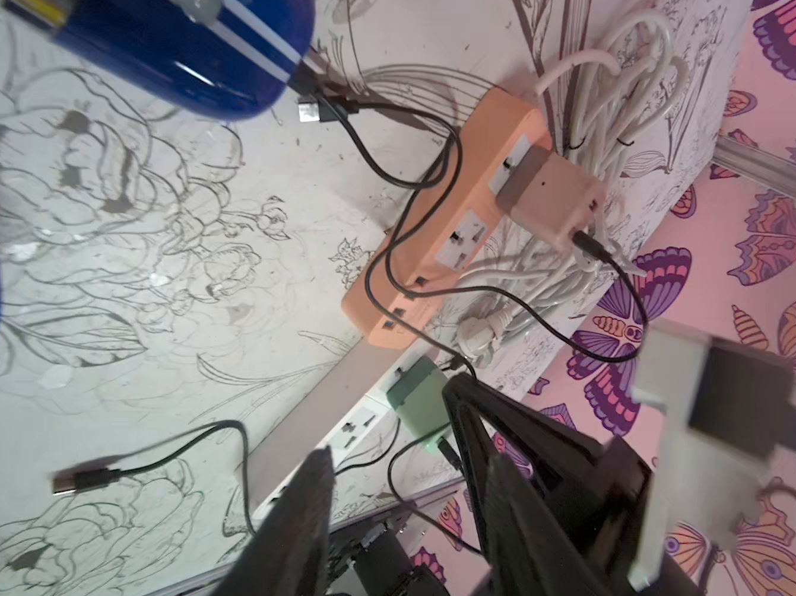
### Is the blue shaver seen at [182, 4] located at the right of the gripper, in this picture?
no

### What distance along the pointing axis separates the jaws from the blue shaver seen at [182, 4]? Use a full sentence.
Looking down the gripper's axis, the fingertips are behind the blue shaver seen at [182, 4] by 1.9 in.

